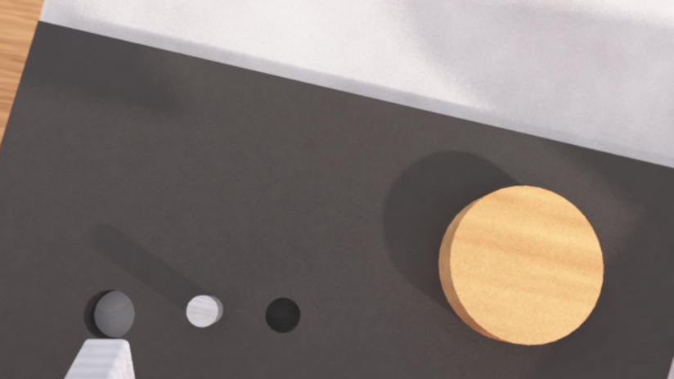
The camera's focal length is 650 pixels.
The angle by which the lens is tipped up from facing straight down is 11 deg.
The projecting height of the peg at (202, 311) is 1.9 cm.
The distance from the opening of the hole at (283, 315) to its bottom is 0.6 cm.
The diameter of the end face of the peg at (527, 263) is 4.2 cm.
